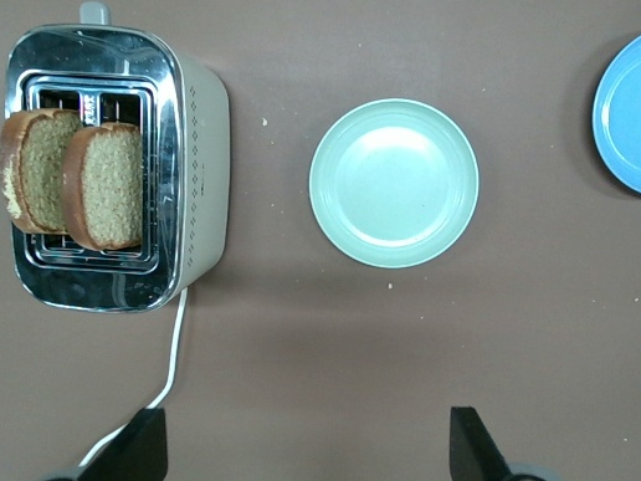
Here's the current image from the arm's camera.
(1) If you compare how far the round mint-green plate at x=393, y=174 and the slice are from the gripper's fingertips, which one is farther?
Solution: round mint-green plate
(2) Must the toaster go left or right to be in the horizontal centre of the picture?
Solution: right
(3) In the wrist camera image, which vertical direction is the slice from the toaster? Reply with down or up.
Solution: down
